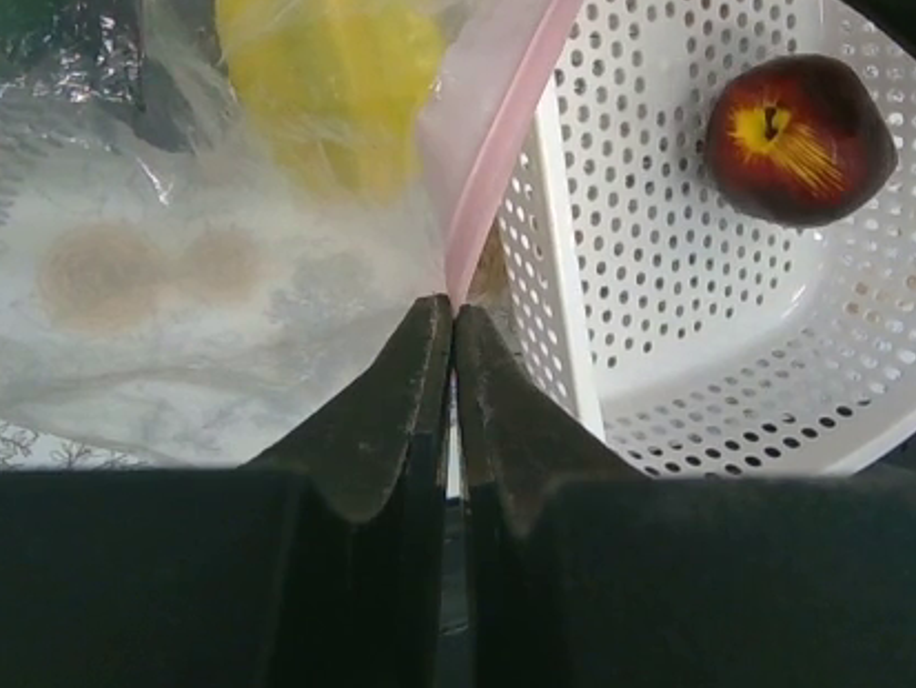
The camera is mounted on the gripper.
Input: I'd like to know the distance between the red apple at (799,152) and the yellow-green fruit at (331,41).
Options: 21.2 cm | 12.7 cm
Output: 21.2 cm
Input: Please check if the red apple at (799,152)'s width goes beyond 10 cm.
Options: No | Yes
Output: No
Input: Out of the red apple at (799,152) and the yellow-green fruit at (331,41), which is closer in?
Options: the red apple | the yellow-green fruit
Output: the yellow-green fruit
